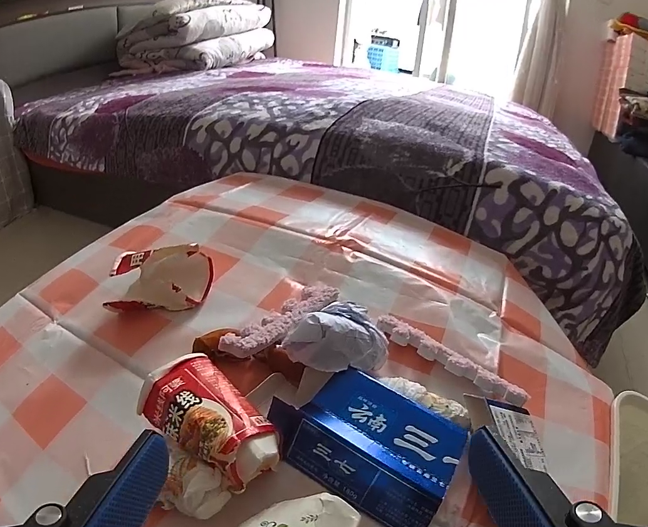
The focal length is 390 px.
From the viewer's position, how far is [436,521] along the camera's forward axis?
0.652 ft

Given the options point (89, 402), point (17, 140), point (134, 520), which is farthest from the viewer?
point (17, 140)

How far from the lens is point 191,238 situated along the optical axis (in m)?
0.440

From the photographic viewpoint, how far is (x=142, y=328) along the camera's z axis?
1.043 ft

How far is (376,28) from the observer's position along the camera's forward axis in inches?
94.09

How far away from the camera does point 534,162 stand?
61.1 cm

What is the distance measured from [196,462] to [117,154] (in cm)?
82.3

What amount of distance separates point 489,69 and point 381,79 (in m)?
1.271

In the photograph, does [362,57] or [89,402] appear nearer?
[89,402]

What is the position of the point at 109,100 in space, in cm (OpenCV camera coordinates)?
(-60.3, -49.5, 92.1)

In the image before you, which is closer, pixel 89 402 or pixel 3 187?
pixel 89 402

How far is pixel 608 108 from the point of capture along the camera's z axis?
1561 millimetres

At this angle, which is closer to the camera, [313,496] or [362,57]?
[313,496]

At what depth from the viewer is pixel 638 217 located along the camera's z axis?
45.19 inches

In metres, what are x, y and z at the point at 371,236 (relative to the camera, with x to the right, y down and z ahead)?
(0.058, -0.034, 0.467)

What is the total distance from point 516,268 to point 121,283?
0.488m

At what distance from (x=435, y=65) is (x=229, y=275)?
249.5cm

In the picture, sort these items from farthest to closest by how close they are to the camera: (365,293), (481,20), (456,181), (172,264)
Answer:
1. (481,20)
2. (456,181)
3. (365,293)
4. (172,264)

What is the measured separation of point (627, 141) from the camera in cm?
128.6

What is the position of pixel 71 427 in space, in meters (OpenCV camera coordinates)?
(-0.191, 0.114, 0.224)

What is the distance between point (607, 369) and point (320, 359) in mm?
800

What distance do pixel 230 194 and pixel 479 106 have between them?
0.996m

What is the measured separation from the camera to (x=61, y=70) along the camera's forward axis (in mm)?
1303
